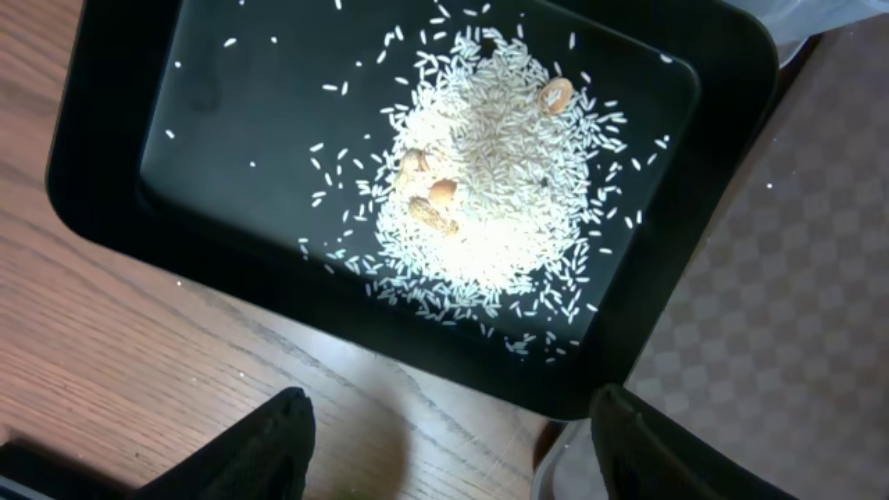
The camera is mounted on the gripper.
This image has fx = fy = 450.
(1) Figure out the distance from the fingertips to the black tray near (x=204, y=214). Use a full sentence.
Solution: The distance separating the black tray near (x=204, y=214) from the fingertips is 0.19 metres.
